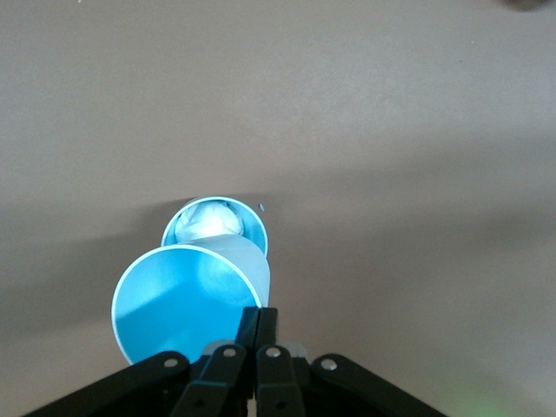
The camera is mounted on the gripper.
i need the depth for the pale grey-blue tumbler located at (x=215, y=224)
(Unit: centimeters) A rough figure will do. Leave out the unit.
30
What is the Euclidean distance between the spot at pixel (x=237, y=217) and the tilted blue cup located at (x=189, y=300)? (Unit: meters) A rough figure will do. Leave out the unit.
0.11
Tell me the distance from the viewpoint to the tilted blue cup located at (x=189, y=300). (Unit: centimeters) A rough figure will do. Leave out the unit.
21
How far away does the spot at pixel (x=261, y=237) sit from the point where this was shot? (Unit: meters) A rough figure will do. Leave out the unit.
0.31
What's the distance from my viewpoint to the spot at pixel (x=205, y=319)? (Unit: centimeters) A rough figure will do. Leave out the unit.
21
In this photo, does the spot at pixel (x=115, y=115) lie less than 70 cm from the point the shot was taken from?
Yes
